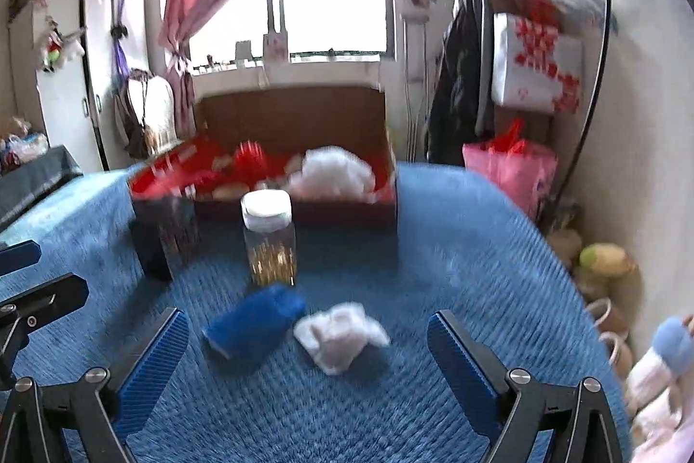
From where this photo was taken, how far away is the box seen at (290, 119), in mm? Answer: It's about 534 mm away.
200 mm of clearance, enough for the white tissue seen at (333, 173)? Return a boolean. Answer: True
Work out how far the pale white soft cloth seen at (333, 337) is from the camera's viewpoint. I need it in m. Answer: Maybe 0.203 m.
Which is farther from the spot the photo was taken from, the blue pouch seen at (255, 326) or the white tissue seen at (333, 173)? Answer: I think the white tissue.
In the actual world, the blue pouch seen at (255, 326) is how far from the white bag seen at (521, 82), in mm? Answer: It comes to 1040 mm.
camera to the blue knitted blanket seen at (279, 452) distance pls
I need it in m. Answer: That's 0.138 m.
